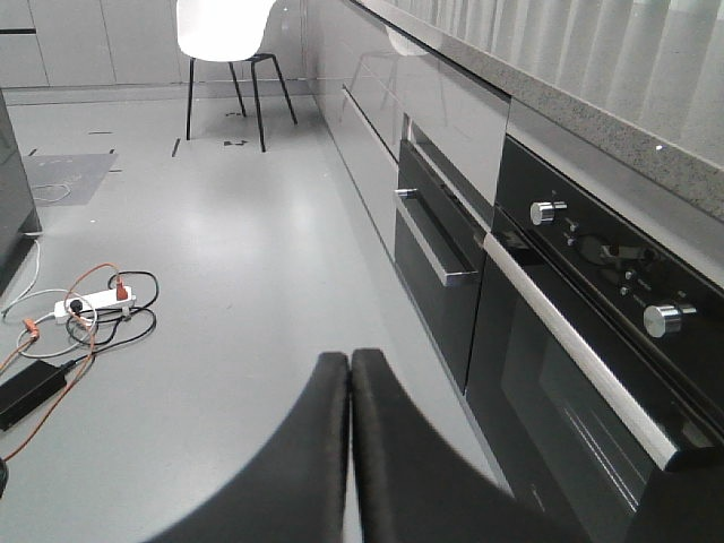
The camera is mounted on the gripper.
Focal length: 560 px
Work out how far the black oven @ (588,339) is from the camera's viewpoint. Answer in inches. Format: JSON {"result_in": 26.1}
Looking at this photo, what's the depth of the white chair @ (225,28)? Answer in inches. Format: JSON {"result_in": 110.3}
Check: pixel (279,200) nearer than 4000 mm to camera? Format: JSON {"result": true}
